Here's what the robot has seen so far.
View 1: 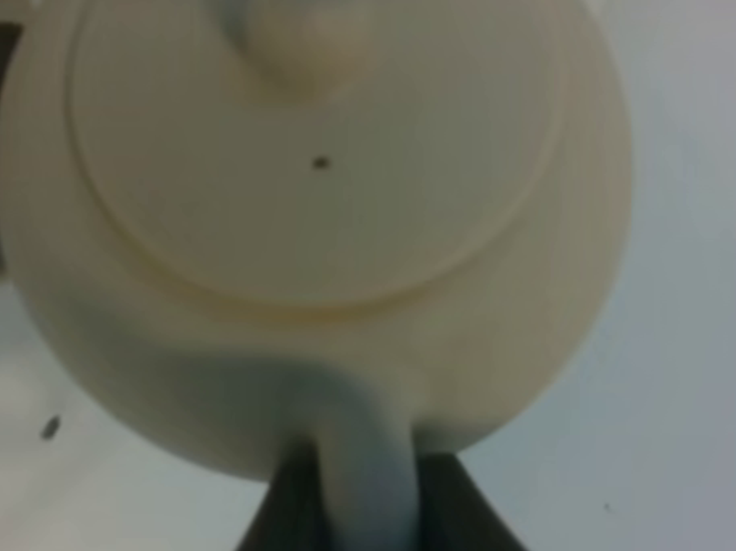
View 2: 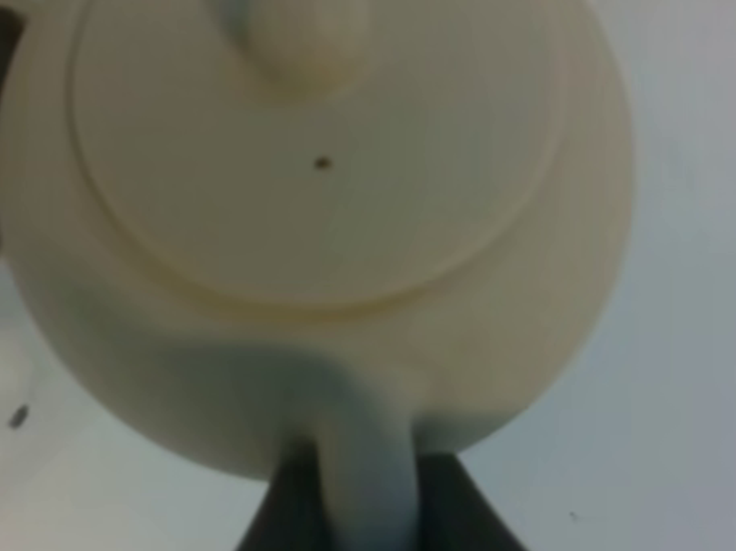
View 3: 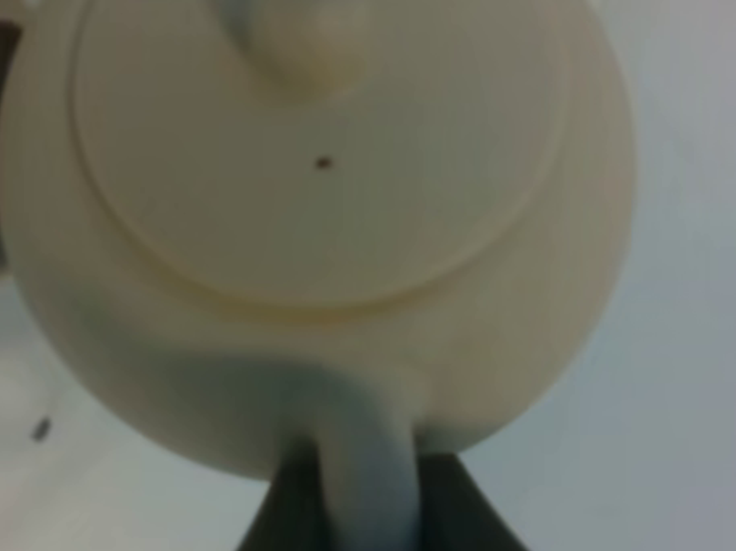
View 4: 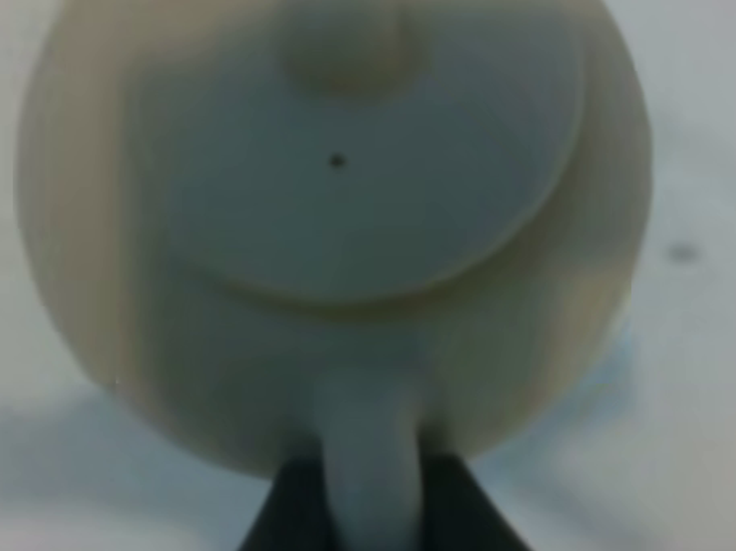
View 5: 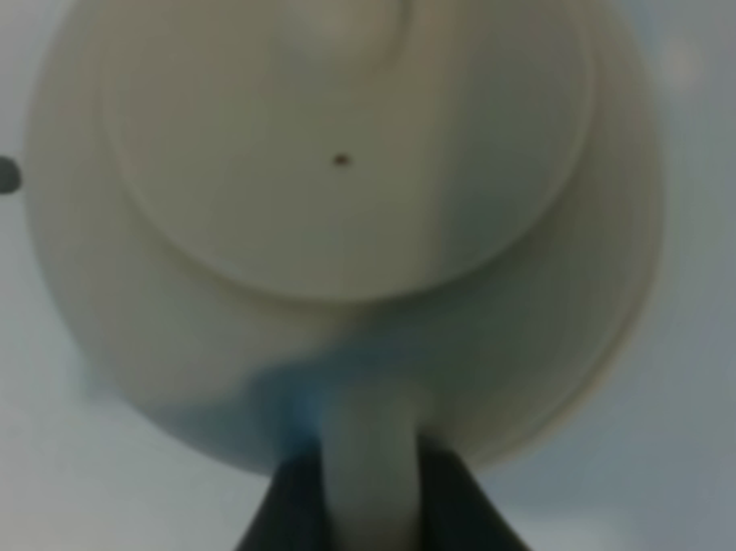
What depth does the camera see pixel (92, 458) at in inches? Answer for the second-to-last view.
about 10.6 inches
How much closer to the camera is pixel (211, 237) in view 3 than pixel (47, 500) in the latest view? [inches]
2.7 inches
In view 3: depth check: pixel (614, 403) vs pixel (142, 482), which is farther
pixel (614, 403)
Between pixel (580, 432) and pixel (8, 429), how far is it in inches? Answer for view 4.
about 7.4 inches
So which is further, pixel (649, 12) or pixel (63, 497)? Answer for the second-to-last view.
pixel (649, 12)
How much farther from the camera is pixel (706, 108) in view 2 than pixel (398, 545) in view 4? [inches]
13.7 inches
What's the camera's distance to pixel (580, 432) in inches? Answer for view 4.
about 13.4 inches
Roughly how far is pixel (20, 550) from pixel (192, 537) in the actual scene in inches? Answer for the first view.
about 3.8 inches
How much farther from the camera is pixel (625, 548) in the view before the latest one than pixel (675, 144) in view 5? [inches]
5.4 inches
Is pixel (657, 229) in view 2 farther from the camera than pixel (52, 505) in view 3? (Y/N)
Y
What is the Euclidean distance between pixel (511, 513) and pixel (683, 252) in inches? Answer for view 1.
about 5.9 inches
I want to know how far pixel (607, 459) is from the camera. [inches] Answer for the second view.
about 18.5 inches
